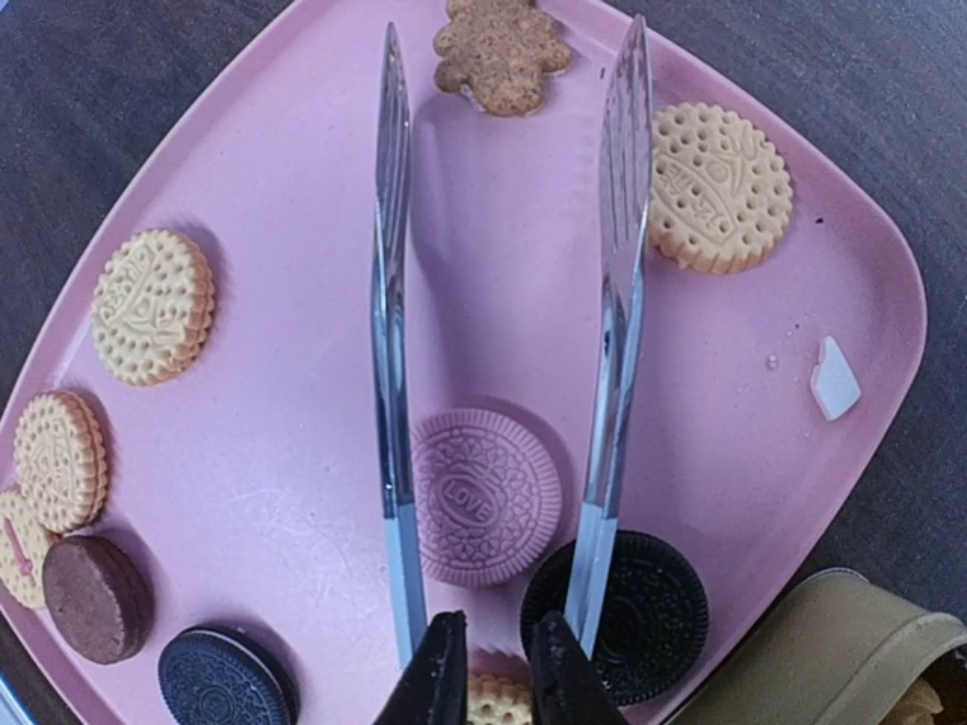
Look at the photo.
To get the round cookie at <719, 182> centred in the shot as soon as possible, should the camera turn right or left?
Answer: right
To place a caption next to the round cookie outside the gap between the round cookie and the gripper, should it sit to the left or right of the round cookie?
Answer: right
Relative to the pink tray at <244, 505>, is steering to the left a move toward or away from it?
Answer: toward
